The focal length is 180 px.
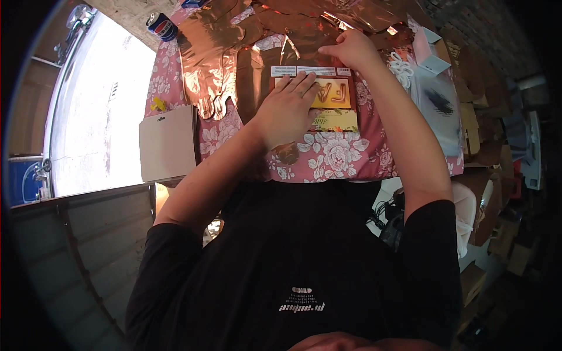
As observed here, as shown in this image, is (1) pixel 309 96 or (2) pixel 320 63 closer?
(1) pixel 309 96

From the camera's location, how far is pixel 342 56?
289 mm

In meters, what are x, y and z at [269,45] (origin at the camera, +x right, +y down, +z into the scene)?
(-0.037, -0.311, 0.371)

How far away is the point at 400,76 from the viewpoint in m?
0.34

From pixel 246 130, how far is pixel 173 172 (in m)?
0.23

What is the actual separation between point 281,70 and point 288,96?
10.1 cm

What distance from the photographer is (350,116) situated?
364 mm

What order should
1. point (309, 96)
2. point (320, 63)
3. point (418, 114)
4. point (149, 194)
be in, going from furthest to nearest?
point (149, 194), point (320, 63), point (309, 96), point (418, 114)

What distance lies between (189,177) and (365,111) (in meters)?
0.40

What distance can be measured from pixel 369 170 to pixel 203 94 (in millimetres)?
429

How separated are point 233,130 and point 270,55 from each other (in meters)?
0.20

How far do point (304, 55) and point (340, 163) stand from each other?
273mm

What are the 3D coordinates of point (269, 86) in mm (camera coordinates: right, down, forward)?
(-33, -188, 377)

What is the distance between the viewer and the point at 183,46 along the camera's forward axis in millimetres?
382

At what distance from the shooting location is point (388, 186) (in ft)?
2.46

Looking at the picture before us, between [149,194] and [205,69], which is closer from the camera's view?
[205,69]

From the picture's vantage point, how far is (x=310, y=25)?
0.35m

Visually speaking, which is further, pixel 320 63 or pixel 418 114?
pixel 320 63

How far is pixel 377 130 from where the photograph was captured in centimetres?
37.3

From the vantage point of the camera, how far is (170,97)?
385 mm

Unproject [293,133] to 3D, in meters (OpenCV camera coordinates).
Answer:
(0.018, -0.066, 0.329)

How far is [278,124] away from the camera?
12.27 inches

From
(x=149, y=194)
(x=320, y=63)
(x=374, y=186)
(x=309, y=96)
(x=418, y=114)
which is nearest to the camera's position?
(x=418, y=114)
